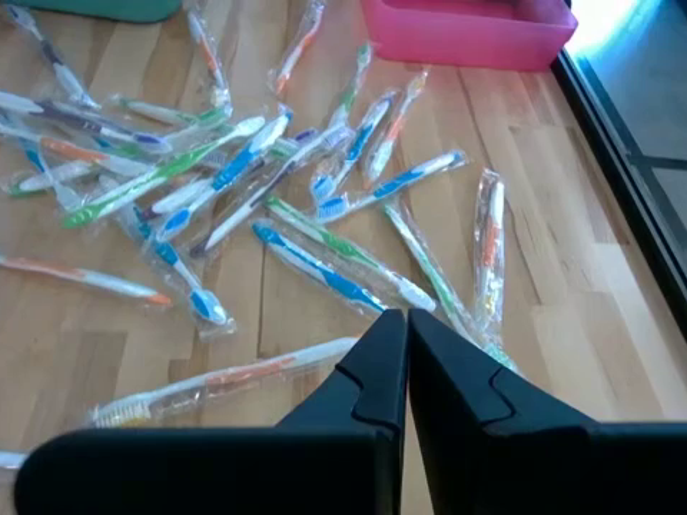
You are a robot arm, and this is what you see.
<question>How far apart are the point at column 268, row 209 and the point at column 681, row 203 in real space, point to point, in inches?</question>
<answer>~78.6 inches</answer>
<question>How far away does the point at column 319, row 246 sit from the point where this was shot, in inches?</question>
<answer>~15.0 inches</answer>
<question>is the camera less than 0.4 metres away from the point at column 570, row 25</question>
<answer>no</answer>
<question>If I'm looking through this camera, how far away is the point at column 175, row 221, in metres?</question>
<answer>~0.355 metres</answer>
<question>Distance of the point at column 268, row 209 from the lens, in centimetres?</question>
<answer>~39.7 centimetres</answer>
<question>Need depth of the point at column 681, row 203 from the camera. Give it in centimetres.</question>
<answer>~178.1 centimetres</answer>
